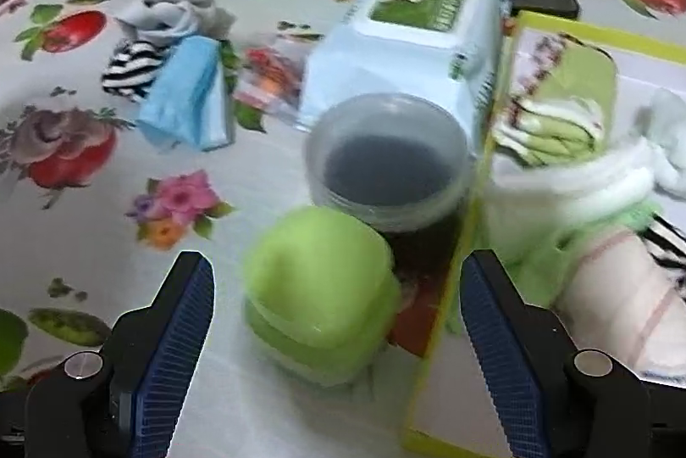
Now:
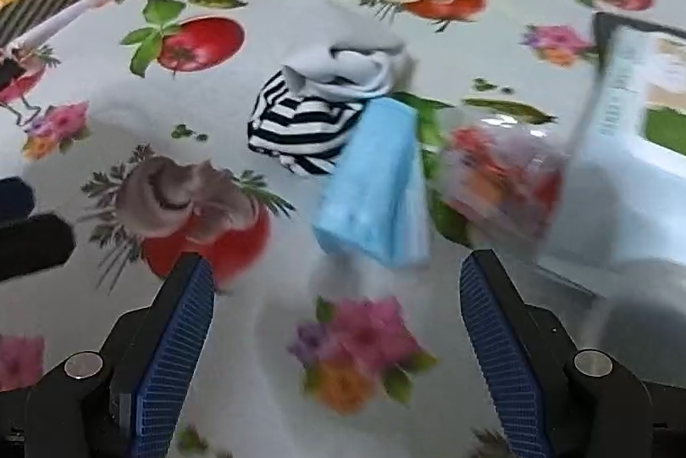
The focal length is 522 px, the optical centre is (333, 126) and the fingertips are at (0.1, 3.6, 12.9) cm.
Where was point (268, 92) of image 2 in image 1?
[117, 50]
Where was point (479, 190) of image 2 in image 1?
[263, 86]
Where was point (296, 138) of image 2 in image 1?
[131, 73]
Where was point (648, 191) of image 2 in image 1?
[378, 55]
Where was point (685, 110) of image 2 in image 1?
out of view
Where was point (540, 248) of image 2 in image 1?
[300, 112]
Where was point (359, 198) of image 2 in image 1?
[166, 97]
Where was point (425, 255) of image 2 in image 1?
[224, 138]
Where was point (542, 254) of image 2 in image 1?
[301, 115]
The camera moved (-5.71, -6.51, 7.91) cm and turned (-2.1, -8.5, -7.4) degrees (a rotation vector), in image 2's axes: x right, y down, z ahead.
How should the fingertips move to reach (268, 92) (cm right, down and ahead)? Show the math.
In image 1: (117, 50)
Lens distortion: too large to triangulate
Depth ≈ 29.0 cm
Right of the camera = (x − centre x) × depth / focal length = (268 − 333) × 29.0 / 522 = -3.6 cm
Down from the camera = (y − centre y) × depth / focal length = (92 − 126) × 29.0 / 522 = -1.9 cm
From the fingertips = (right, down, depth) − fingertips = (-3.6, -1.9, 29.0) − (0.1, 3.6, 12.9) = (-3.7, -5.5, 16.1) cm
Between the fingers? no
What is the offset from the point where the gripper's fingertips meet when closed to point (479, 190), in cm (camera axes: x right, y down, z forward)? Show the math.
In image 1: (263, 86)
Lens distortion: small
Without the rotation = (263, 86) rotated by (2.1, 8.5, 7.4) degrees = (347, 63)
Parallax in x = 347 − 479 = -132 px
Pixels from centre = 347 − 333 = 14 px
Depth = (focal length × move right − pixels from centre × move ahead) / parallax = (522 × (-5.71) − 14 × 7.91) / (-132) = (-2980.62 − 110.74) / (-132) = -3091.36 / (-132) = 23.4 cm
Right of the camera ≈ 6.8 cm
Down from the camera ≈ 3.0 cm
From the fingertips = (right, down, depth) − fingertips = (6.8, 3.0, 23.4) − (0.1, 3.6, 12.9) = (6.7, -0.6, 10.5) cm
Between the fingers? no
